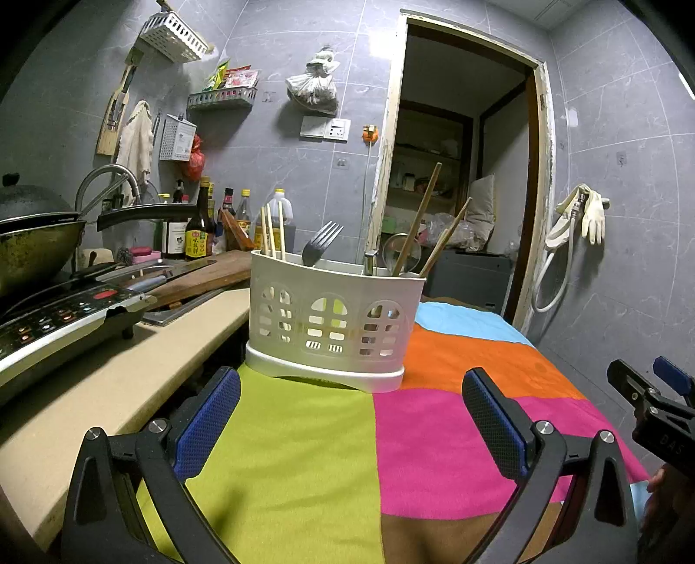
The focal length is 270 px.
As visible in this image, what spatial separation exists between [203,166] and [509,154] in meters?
1.738

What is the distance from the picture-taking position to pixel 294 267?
0.245m

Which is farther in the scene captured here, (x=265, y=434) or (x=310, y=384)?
(x=310, y=384)

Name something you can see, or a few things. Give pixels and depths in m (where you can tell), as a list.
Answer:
- wok (34,247)
- beige counter (108,382)
- strainer (401,251)
- fork (319,242): 0.307 m
- white plastic utensil caddy (332,321): 0.255 m
- induction cooker (57,321)

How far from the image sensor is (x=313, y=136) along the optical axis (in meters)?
0.815

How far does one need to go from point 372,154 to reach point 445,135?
1606 mm

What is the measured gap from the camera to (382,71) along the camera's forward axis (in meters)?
0.748

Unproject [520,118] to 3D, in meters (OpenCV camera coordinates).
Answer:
(1.085, -1.111, 1.155)

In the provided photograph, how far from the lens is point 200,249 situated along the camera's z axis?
71.0 cm

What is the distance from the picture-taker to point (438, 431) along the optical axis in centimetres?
21.4

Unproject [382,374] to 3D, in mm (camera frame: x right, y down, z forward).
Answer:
(36, 87, 276)

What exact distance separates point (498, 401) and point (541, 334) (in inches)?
47.47

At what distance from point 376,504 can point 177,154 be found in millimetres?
1001

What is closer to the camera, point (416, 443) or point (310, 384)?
point (416, 443)

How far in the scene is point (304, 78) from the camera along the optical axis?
2.251 feet

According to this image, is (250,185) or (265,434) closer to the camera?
(265,434)

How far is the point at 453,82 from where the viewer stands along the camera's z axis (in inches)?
54.12

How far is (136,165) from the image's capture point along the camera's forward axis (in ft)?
1.668
